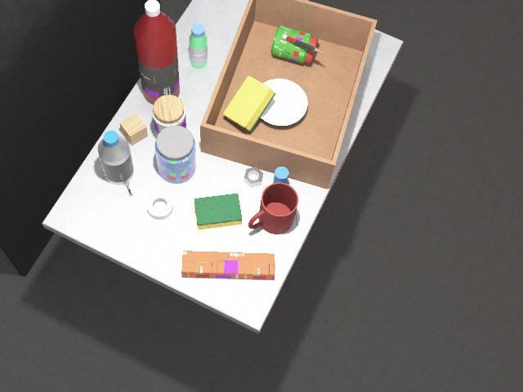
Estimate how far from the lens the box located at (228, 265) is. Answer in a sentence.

The camera is separated from the box located at (228, 265) by 1.56 meters.

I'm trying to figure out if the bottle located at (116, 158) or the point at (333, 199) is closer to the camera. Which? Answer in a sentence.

The bottle located at (116, 158) and the point at (333, 199) differ in depth, and the closer of them is the bottle located at (116, 158).

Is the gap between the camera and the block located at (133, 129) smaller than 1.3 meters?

no

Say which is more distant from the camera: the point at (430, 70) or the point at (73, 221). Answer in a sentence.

Given the point at (430, 70) and the point at (73, 221), the farther one from the lens is the point at (430, 70).

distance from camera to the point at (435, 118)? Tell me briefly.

The point at (435, 118) sits 2.51 meters from the camera.

